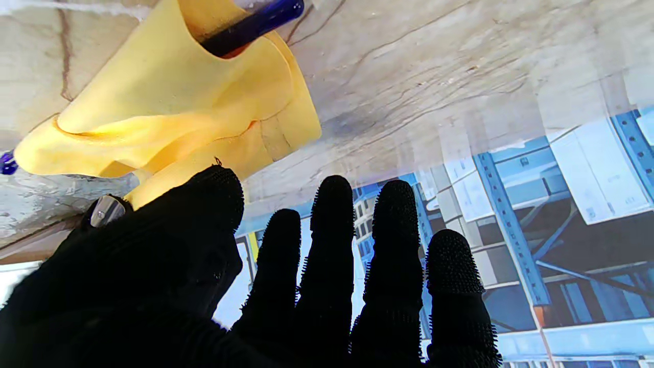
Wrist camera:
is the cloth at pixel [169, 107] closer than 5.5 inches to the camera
Yes
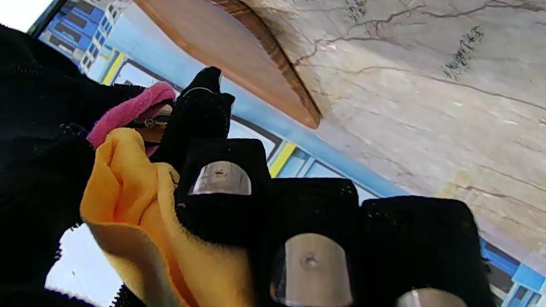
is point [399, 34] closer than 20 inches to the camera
Yes
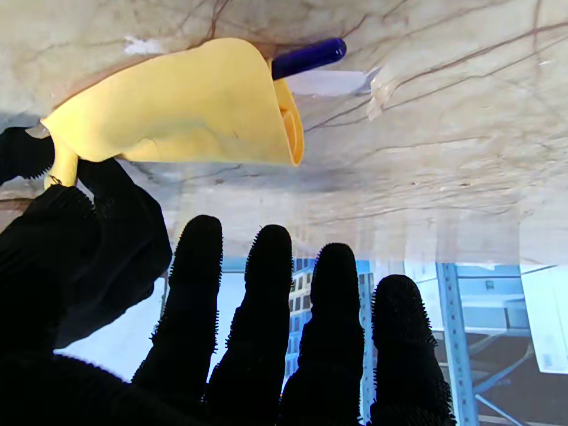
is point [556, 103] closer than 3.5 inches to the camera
No
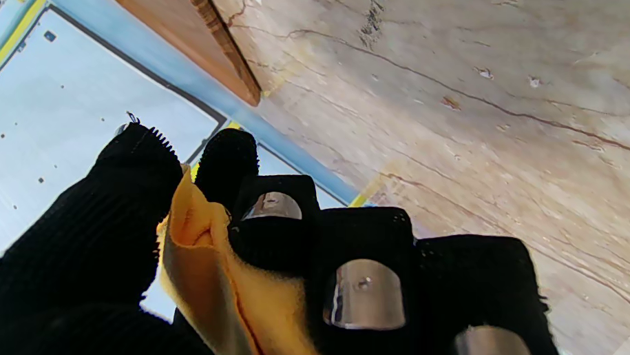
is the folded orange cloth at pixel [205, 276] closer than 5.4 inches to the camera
Yes
